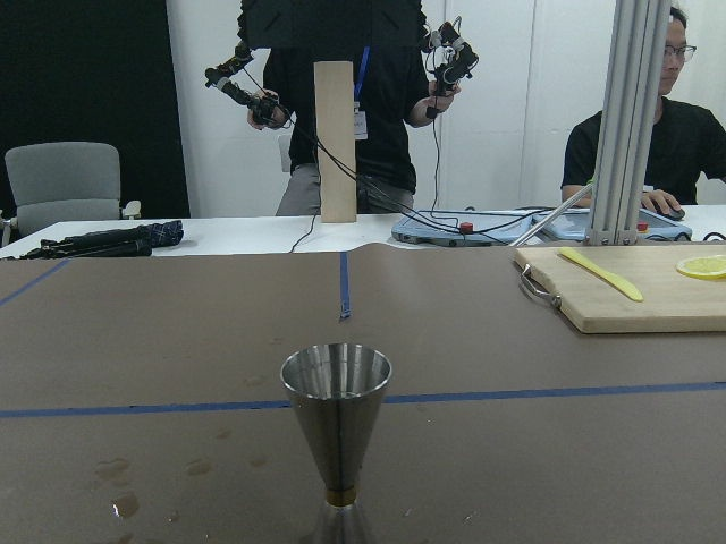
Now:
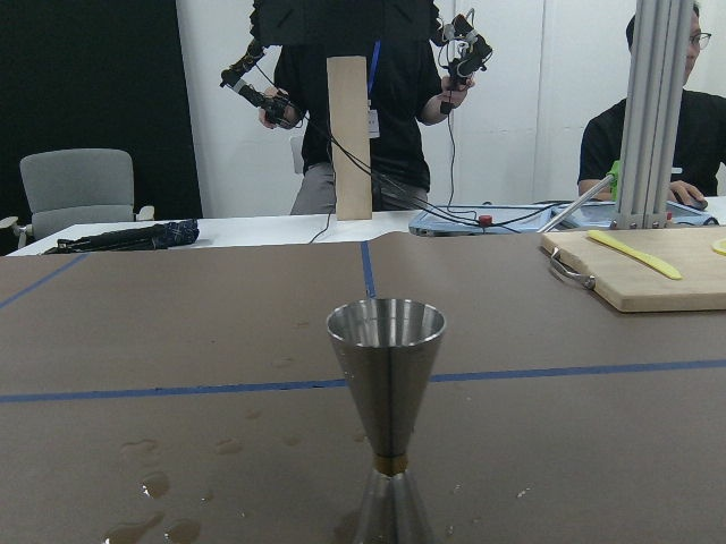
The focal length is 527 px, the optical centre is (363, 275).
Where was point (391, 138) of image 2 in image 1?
[379, 140]
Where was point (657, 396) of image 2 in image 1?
[606, 420]
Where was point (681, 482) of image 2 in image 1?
[617, 508]
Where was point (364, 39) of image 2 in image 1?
[353, 43]
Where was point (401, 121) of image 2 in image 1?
[388, 123]
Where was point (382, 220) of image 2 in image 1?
[367, 223]
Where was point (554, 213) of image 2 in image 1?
[534, 221]
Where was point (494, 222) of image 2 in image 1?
[474, 230]
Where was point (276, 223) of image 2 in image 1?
[260, 225]
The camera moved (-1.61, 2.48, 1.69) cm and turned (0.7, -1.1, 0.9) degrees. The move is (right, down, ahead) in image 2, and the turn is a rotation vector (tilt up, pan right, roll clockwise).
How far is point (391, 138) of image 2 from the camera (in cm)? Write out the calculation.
In image 1: (379, 140)
Lens distortion: small
Corrected for the turn = (379, 140) rotated by (-0.7, 1.1, -0.9) degrees = (387, 146)
Parallax in y = 146 - 138 = 8 px, too small to triangulate
Depth ≈ 170.0 cm
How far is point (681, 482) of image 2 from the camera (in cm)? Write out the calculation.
In image 1: (617, 508)
Lens distortion: small
Corrected for the turn = (617, 508) rotated by (-0.7, 1.1, -0.9) degrees = (635, 514)
Parallax in x = 635 - 681 = -46 px
Pixels from centre = 635 - 363 = 272 px
Depth = (focal length × move right - pixels from centre × move ahead) / parallax = (527 × (-1.61) - 272 × 1.69) / (-46) = (-848.47 - 459.68) / (-46) = -1308.15 / (-46) = 28.4 cm
